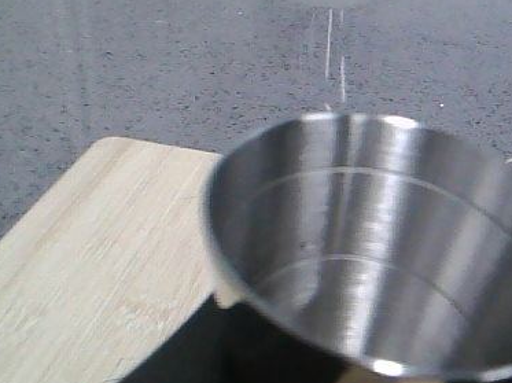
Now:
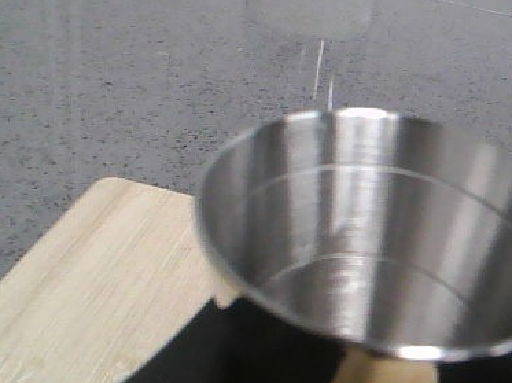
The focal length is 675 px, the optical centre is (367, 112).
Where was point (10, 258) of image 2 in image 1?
[14, 221]
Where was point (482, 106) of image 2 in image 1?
[489, 50]
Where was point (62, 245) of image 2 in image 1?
[63, 202]
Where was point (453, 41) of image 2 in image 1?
out of view
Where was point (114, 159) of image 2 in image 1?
[116, 123]
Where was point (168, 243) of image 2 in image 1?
[169, 194]
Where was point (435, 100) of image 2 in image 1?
[441, 48]
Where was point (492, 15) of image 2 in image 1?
out of view
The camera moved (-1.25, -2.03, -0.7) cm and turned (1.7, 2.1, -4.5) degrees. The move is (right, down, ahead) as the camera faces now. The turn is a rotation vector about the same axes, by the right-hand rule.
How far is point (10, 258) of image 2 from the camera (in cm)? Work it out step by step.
Match in image 1: (14, 221)
Lens distortion: small
Without the rotation = (14, 221) rotated by (-1.7, -2.1, 4.5) degrees = (-28, 214)
Parallax in y = 214 − 258 = -44 px
Pixels from centre = 214 − 112 = 102 px
Depth = (focal length × move down − pixels from centre × move ahead) ÷ parallax = (675 × (-2.03) − 102 × (-0.7)) ÷ (-44) = (-1370.25 − (-71.4)) ÷ (-44) = -1298.85 ÷ (-44) = 29.5 cm
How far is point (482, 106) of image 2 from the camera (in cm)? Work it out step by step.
Match in image 1: (489, 50)
Lens distortion: small
Without the rotation = (489, 50) rotated by (-1.7, -2.1, 4.5) degrees = (467, 79)
Parallax in y = 79 − 106 = -27 px
Pixels from centre = 79 − 112 = -33 px
Depth = (focal length × move down − pixels from centre × move ahead) ÷ parallax = (675 × (-2.03) − (-33) × (-0.7)) ÷ (-27) = (-1370.25 − 23.1) ÷ (-27) = -1393.35 ÷ (-27) = 51.6 cm
